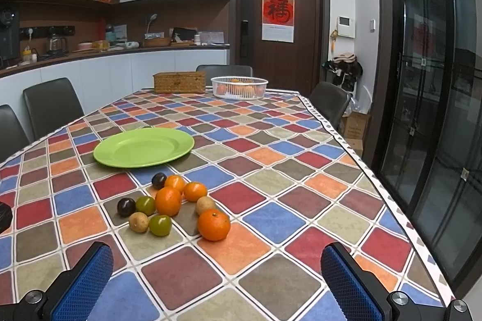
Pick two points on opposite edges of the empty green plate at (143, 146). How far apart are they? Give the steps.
Physical size ≈ 22.2 cm
Edges: (92, 155), (194, 140)
Apparent size = sqrt((194 - 92)^2 + (155 - 140)^2) = 103 px
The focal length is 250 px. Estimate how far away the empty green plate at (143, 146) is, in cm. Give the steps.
Depth = focal length * physical size / apparent size = 250 * 22.2 / 103 = 53.9 cm
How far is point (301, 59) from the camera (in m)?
2.383
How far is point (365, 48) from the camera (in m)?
1.799
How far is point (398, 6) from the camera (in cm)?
128.0
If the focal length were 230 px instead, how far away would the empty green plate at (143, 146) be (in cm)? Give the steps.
Depth = focal length * physical size / apparent size = 230 * 22.2 / 103 = 49.6 cm
